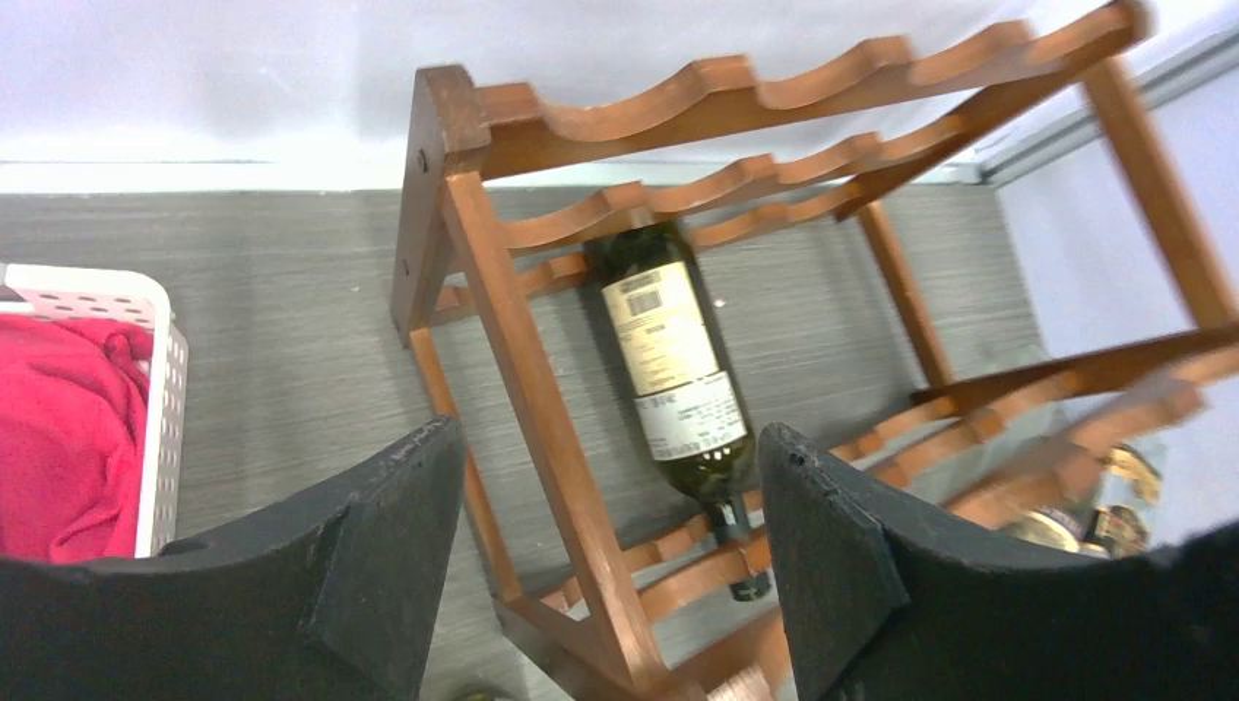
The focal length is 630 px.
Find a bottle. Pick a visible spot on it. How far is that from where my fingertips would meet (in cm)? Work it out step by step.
Where the fingertips would meet: pixel (608, 430), depth ≈ 14.9 cm
Bottle: pixel (674, 367), depth ≈ 41.3 cm
Forward = object depth - fingertip depth = 41.3 - 14.9 = 26.4 cm
Right of the fingertips ≈ 3.9 cm
Down from the fingertips ≈ -1.0 cm
Straight-line distance = √(forward² + right² + down²) = √(26.4² + 3.9² + (-1.0)²) = 26.7 cm
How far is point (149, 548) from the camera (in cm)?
28.9
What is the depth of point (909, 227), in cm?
63.7
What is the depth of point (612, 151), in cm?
24.9
